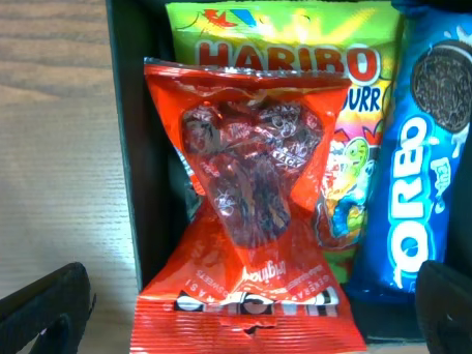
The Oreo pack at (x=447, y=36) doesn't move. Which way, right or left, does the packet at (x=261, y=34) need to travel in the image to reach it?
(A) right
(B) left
A
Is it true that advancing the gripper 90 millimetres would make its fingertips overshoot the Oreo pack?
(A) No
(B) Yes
A
